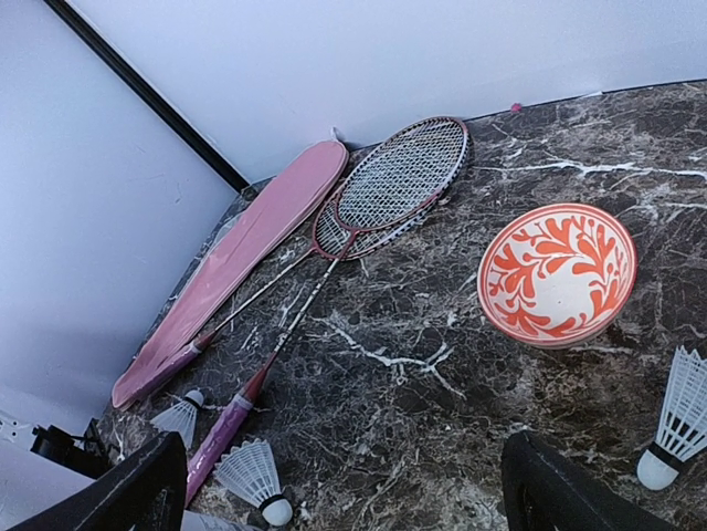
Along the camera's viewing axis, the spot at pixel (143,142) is 83 cm out.
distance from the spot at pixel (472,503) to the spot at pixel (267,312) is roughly 37 cm
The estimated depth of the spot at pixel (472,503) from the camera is 21 cm.
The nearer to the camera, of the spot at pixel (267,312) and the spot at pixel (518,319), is the spot at pixel (518,319).
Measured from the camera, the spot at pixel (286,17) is 52 cm away.
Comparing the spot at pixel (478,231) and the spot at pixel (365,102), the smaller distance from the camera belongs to the spot at pixel (478,231).
